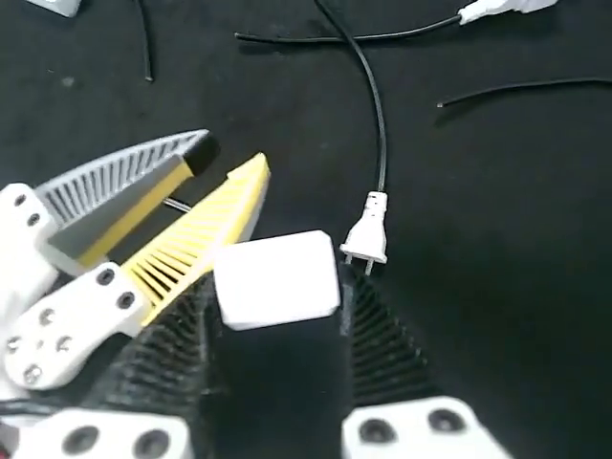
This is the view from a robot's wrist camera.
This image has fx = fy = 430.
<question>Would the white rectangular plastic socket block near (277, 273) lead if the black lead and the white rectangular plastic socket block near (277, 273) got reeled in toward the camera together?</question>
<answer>yes</answer>
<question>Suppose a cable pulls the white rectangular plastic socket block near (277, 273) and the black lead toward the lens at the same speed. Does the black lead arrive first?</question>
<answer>no</answer>
